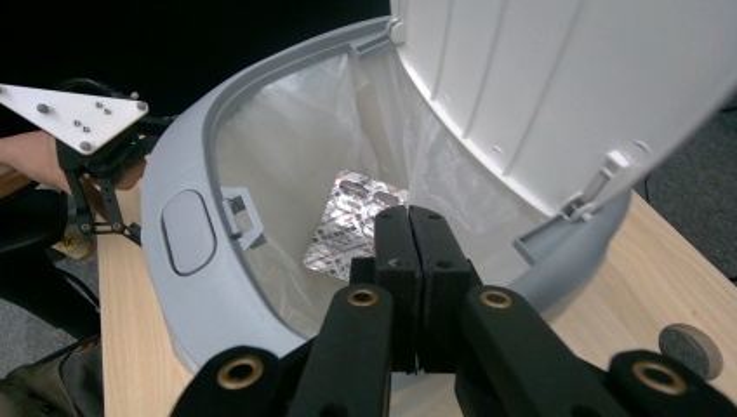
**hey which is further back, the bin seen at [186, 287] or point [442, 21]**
point [442, 21]

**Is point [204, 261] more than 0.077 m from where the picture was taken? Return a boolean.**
true

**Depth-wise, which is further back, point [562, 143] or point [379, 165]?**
point [379, 165]

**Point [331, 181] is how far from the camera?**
roughly 0.276 m

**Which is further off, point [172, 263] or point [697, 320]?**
point [697, 320]

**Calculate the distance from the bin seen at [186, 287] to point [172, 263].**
roughly 0.015 m

